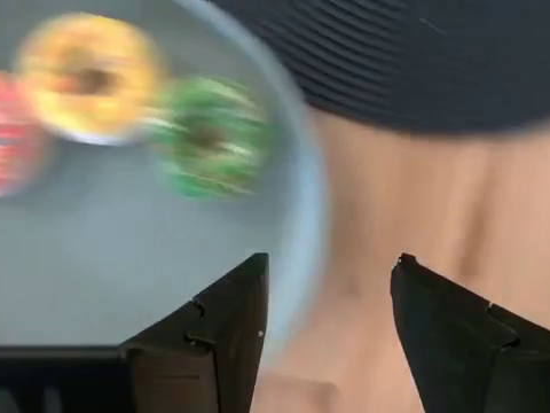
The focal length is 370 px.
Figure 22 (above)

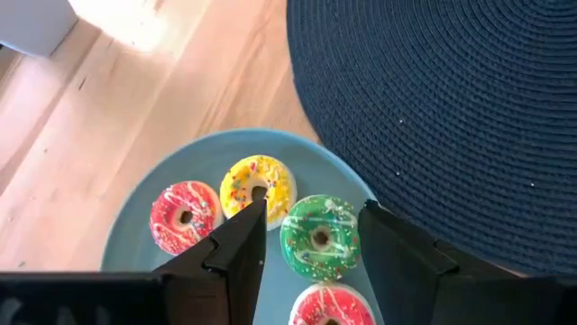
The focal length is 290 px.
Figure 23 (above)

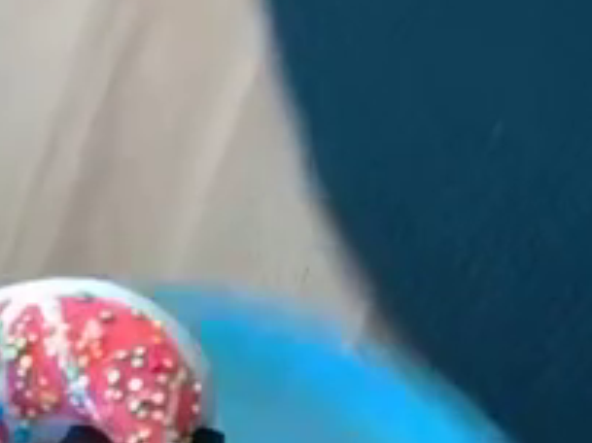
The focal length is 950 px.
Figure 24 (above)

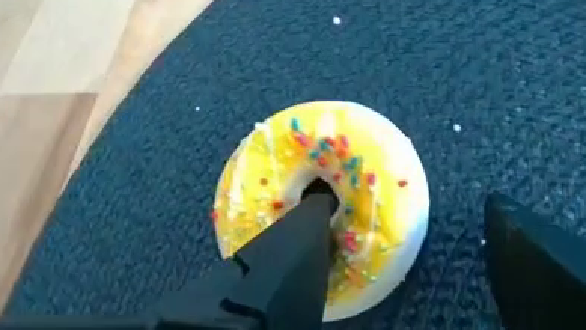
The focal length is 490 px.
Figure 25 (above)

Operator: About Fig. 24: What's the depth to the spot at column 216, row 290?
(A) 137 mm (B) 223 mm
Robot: B
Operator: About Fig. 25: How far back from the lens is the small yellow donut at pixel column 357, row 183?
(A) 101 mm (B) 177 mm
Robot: A
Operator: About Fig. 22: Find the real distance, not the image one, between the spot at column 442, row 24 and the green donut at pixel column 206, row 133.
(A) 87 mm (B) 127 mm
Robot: B
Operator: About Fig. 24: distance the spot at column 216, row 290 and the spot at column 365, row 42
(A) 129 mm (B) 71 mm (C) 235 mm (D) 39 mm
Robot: B
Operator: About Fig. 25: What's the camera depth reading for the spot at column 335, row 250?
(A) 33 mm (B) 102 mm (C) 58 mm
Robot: B
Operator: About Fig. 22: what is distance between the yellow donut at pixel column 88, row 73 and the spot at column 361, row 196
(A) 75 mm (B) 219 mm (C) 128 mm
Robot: C
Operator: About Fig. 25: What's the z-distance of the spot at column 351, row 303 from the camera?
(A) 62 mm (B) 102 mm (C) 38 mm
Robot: B
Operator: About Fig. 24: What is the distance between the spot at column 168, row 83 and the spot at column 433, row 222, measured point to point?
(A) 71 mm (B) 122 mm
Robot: A
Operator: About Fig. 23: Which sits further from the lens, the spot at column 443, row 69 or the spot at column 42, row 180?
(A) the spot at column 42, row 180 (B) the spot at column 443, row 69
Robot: A
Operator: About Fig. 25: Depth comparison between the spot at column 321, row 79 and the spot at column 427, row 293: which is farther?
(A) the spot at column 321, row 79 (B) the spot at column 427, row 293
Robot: A
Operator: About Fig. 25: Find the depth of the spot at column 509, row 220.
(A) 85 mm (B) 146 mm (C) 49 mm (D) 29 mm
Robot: A
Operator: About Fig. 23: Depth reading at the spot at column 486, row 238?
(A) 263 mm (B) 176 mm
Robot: B
